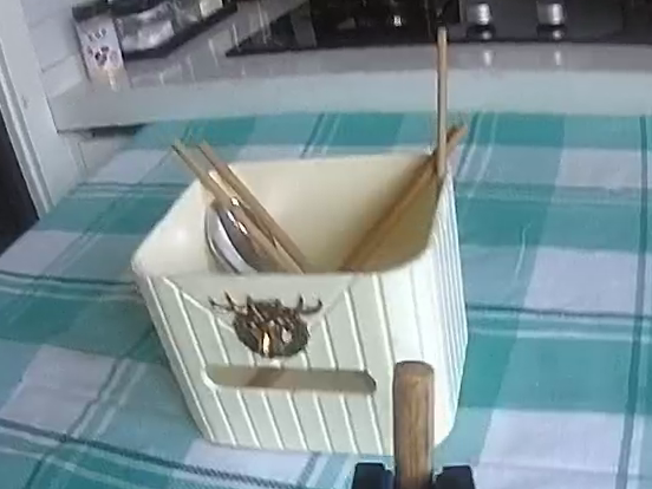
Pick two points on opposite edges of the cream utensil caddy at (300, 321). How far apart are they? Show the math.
True size ≈ 18.2 cm
Edges: (290, 159), (308, 451)
Apparent size = √((308 - 290)² + (451 - 159)²) = 293 px
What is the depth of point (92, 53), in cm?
91.9
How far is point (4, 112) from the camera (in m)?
0.866
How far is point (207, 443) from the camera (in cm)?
43.0
